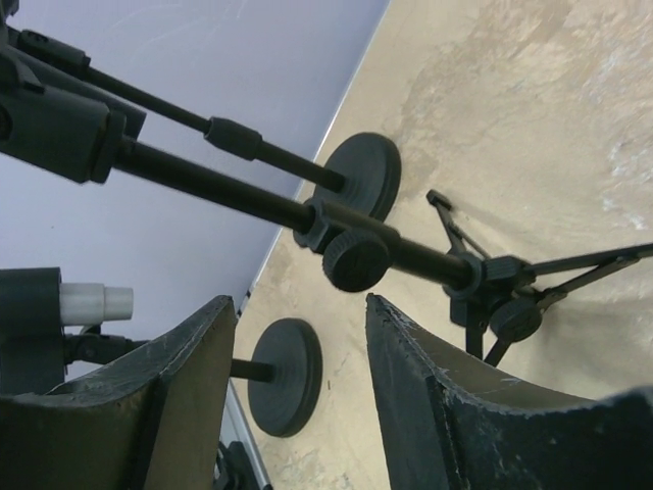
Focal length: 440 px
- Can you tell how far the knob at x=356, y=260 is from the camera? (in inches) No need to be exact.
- about 6in
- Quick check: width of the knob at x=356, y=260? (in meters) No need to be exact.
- about 0.02m
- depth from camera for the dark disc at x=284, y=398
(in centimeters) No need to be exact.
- about 39cm
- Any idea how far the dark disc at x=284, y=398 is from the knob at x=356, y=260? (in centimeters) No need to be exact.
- about 28cm
